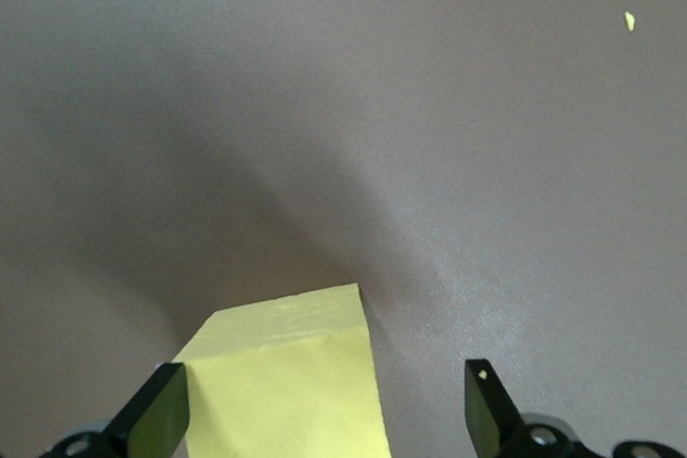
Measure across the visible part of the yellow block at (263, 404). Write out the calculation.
Actual span ≈ 5.8 cm
Edge pixels: (192, 418), (375, 384)
Span in pixels = √((375 − 192)² + (418 − 384)²) = 186 px
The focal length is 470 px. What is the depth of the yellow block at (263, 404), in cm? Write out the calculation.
Depth = focal length × actual span / span in pixels = 470 × 5.8 / 186 = 14.7 cm
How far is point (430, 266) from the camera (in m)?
0.20
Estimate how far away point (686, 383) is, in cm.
21.6
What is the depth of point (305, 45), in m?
0.20
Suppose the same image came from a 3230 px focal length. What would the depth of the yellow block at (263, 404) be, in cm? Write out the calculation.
Depth = focal length × actual span / span in pixels = 3230 × 5.8 / 186 = 100.7 cm
